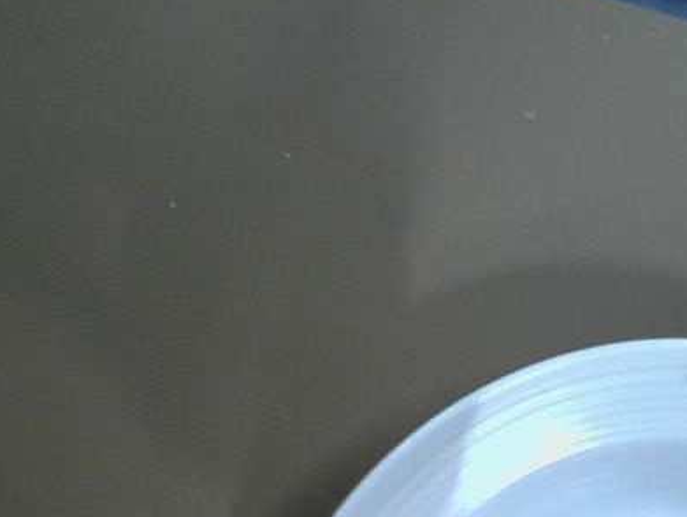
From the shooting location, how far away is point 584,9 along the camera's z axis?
24.5 centimetres

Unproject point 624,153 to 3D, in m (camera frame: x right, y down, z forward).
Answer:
(0.087, -0.033, 0.247)

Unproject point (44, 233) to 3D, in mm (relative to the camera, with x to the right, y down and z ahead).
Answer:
(-86, -7, 246)

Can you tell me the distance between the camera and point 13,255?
0.246 meters

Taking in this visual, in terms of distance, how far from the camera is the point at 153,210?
24.6 centimetres

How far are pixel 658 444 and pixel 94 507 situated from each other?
0.165 m

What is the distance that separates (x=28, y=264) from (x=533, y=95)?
0.158 metres

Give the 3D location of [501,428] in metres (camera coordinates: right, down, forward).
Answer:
(0.042, 0.045, 0.214)

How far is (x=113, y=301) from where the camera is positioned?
0.247 meters

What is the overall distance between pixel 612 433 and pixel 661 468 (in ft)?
0.074

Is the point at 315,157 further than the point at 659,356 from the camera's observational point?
Yes

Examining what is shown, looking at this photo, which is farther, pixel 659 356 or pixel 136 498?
pixel 136 498

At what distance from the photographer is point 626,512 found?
23.5cm

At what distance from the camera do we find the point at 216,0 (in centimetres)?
24.4

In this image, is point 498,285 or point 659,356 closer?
point 659,356

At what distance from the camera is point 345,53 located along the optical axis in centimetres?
24.5

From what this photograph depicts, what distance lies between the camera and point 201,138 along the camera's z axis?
0.246 m

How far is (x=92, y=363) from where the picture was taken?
24.7 centimetres

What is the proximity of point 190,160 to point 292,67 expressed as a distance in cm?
4.1

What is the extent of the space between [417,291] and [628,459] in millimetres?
78

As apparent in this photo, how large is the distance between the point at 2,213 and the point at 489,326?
147 mm
